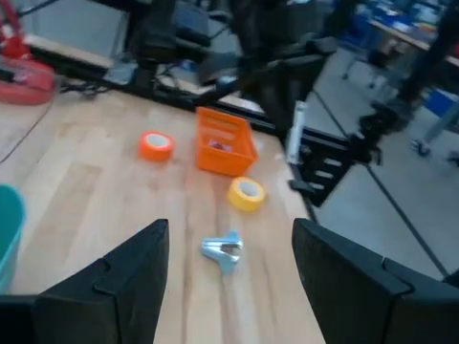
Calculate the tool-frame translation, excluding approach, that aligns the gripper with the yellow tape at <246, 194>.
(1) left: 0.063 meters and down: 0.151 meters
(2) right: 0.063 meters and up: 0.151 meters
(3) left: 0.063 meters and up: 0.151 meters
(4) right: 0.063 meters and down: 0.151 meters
(4)
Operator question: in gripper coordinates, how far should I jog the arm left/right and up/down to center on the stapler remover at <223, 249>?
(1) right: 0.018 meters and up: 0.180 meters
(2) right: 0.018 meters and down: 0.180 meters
(2)
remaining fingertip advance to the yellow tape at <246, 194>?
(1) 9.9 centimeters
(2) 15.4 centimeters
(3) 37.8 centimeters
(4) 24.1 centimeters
(3)
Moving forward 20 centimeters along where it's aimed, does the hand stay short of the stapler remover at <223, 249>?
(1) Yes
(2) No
(1)
